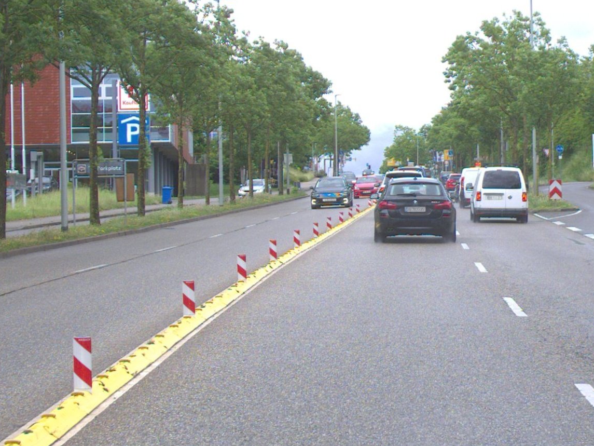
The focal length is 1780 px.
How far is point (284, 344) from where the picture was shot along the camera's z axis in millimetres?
15832

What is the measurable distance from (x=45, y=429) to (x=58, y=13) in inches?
1342

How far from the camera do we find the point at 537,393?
12399 mm

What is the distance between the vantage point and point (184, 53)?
213 ft

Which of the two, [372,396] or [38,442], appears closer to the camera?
[38,442]

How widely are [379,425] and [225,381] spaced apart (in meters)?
2.40

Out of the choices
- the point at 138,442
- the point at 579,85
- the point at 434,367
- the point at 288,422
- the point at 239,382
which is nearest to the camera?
the point at 138,442

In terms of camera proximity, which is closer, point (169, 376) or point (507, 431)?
point (507, 431)

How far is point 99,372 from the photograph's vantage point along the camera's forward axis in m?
11.5

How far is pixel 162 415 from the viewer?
11.2 metres

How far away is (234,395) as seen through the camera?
1219cm

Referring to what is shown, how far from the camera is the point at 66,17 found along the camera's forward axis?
40896 mm

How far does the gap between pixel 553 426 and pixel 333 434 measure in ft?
4.52

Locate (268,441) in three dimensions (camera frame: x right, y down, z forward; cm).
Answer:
(-16, 126, 1036)

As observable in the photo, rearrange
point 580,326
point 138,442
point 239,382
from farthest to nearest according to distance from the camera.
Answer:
point 580,326, point 239,382, point 138,442

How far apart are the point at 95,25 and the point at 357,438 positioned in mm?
35075

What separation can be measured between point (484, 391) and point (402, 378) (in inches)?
35.5

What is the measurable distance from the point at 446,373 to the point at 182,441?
11.5ft

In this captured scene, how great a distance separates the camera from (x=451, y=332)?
56.5ft

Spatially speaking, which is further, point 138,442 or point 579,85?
point 579,85

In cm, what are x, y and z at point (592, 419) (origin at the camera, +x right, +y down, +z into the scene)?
(184, 122, 1101)

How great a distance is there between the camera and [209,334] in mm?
16925

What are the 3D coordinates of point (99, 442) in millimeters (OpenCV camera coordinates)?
(-1120, 1237, 10204)
